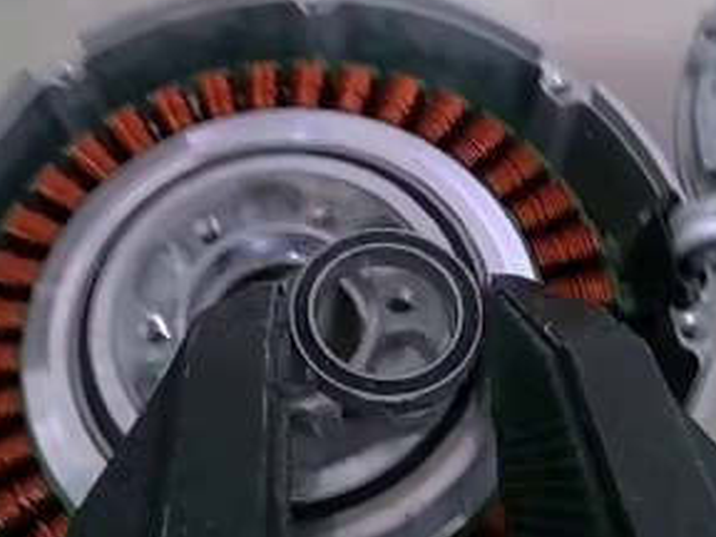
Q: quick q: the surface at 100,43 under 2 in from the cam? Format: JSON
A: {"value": false}
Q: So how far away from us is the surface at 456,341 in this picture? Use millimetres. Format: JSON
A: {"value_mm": 102}
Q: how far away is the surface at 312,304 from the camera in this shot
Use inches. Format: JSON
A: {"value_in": 4.0}
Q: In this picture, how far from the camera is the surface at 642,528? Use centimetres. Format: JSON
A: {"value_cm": 6.3}
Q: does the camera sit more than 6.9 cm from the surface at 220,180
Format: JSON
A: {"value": true}
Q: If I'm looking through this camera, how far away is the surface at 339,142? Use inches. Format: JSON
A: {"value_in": 4.5}
